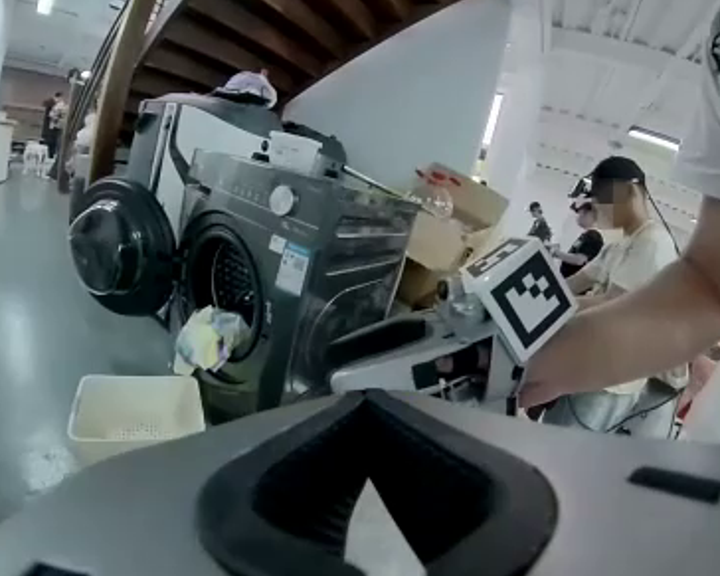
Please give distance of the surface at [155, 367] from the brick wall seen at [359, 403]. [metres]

Brick wall not found

closest to cam between the surface at [171, 26] and the surface at [568, 103]?

surface at [171, 26]

Could you estimate how far the surface at [374, 137] is from the camera in metres?

1.95

